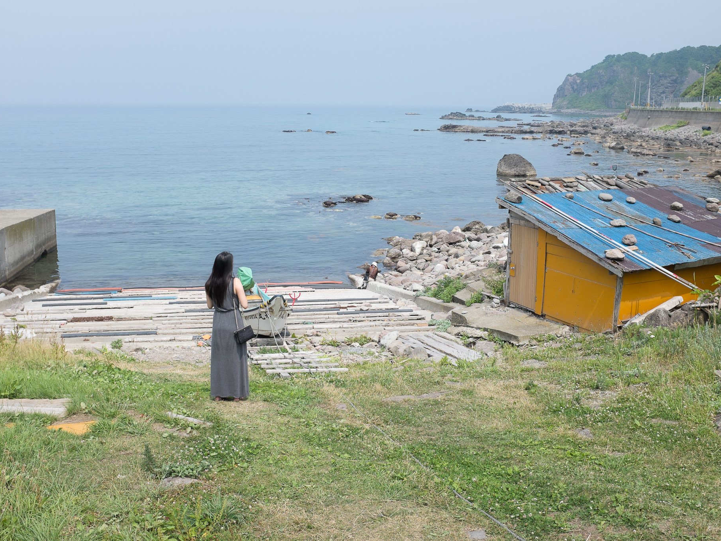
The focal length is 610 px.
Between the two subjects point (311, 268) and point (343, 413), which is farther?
point (311, 268)

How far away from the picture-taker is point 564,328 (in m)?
13.1

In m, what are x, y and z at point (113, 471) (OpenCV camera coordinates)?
(-2.18, 1.77, 5.38)

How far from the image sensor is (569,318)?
13.4 metres

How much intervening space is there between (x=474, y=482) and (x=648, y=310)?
850 cm

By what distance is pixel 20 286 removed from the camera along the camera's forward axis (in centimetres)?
2428

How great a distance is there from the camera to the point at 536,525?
4.93 metres

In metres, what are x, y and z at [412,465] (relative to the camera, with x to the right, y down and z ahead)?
(0.50, 1.89, 5.98)

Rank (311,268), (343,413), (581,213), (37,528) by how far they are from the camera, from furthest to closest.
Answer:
1. (311,268)
2. (581,213)
3. (343,413)
4. (37,528)

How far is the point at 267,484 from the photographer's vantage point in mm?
5456

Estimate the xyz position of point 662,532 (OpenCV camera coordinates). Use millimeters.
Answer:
(2337, 2024, 4785)

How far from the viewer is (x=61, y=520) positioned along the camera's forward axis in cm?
433

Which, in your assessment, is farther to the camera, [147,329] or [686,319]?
[147,329]

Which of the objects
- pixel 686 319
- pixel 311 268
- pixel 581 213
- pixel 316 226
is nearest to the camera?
pixel 686 319

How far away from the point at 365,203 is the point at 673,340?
127 ft

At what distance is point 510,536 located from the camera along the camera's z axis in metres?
4.78

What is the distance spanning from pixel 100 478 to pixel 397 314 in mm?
11310

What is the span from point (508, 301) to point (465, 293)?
1.73 meters

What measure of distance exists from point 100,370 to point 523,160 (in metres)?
60.1

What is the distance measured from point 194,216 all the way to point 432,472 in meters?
40.3

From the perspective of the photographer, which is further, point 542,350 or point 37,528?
point 542,350

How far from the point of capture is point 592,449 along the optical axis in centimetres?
644

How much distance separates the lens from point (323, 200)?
1932 inches
